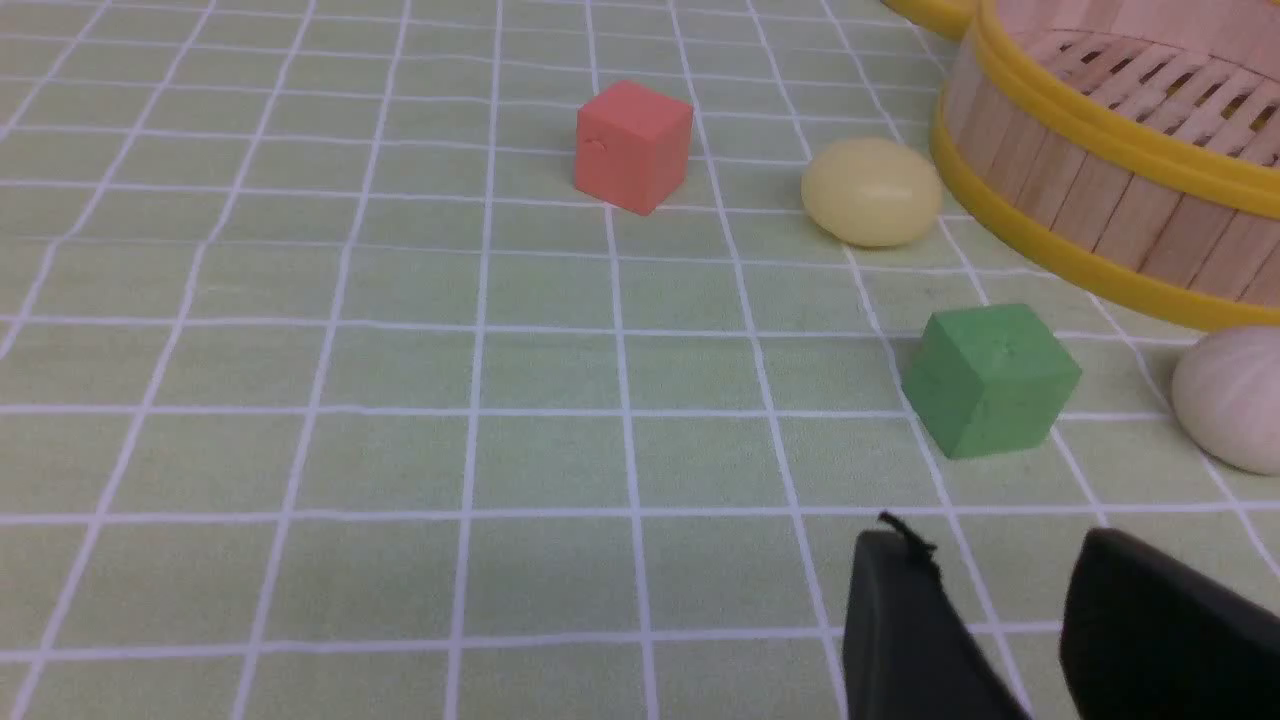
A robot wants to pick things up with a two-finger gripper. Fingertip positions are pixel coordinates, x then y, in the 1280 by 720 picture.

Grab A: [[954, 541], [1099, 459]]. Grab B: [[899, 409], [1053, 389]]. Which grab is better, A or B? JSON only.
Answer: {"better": "B", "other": "misses"}

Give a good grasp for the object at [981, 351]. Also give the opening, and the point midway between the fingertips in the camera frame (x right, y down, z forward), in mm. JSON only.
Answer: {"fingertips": [[866, 392], [1088, 412]], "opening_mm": 74, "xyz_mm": [109, 10, 297]}

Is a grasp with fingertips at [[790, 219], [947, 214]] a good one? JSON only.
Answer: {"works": true}

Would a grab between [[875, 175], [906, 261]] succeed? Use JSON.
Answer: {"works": true}

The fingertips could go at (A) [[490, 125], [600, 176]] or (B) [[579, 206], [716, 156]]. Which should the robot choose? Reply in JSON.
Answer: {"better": "B", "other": "finger_hits_object"}

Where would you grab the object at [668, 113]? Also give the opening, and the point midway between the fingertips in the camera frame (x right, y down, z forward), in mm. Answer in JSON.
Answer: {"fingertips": [[572, 143], [690, 192]], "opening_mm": 58, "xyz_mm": [-6, -85, 375]}

